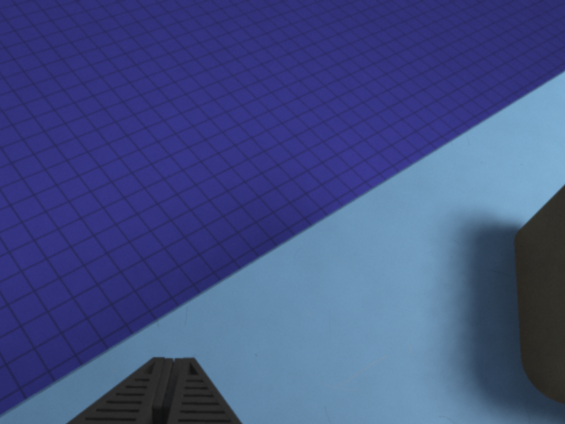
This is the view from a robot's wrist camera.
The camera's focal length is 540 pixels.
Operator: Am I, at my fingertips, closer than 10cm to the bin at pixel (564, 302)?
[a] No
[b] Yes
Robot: a
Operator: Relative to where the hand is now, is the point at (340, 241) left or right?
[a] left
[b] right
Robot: b
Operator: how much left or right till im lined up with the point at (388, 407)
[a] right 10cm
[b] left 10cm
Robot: a
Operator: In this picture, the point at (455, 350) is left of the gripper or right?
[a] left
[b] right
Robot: b
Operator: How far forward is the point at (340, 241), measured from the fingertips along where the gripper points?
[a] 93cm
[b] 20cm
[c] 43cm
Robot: b
